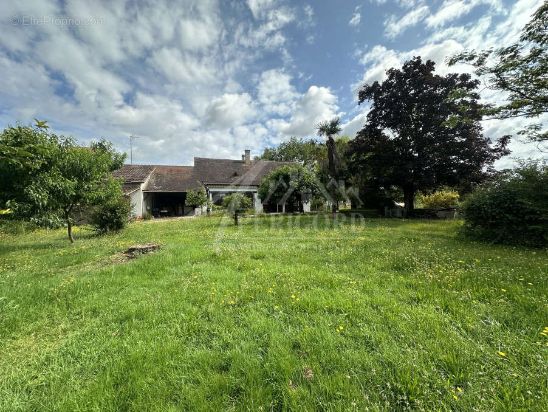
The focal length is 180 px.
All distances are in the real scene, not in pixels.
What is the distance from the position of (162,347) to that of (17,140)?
6920mm

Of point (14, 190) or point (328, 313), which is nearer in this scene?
point (328, 313)

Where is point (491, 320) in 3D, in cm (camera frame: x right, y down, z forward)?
(268, 141, 222)

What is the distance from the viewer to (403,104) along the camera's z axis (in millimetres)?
14344

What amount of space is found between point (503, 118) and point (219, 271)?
12.9 metres

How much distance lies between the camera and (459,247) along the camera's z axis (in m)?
5.64

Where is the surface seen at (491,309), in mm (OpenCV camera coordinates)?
(2909, 1387, 2412)

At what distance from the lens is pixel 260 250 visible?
600 centimetres

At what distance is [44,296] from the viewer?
3.07m

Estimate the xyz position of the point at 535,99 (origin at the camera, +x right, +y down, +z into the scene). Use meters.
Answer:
(9.99, -4.05, 6.88)

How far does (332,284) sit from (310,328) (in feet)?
4.42

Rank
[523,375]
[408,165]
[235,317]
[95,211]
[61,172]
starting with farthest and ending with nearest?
[408,165] → [95,211] → [61,172] → [235,317] → [523,375]

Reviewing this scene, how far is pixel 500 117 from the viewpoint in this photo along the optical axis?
7.84m

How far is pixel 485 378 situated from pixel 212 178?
22958 millimetres

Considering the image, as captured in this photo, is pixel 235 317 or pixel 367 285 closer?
pixel 235 317

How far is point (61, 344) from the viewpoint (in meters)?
2.08

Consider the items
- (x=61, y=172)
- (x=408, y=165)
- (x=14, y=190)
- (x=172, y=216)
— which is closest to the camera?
(x=14, y=190)

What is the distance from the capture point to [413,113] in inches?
565

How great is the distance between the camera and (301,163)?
1436 inches

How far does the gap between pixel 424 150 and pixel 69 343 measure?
1915cm

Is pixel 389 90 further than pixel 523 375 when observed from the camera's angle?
Yes

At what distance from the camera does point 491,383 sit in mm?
1453

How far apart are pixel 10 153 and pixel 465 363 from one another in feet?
21.3
